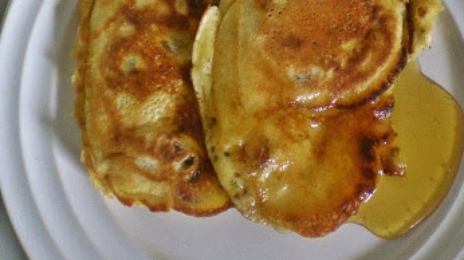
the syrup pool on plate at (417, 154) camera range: 379 mm.
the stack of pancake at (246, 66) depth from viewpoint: 352 mm.
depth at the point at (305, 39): 358 mm.
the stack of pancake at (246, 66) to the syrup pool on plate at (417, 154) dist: 81 mm.
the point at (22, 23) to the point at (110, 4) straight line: 39 mm.
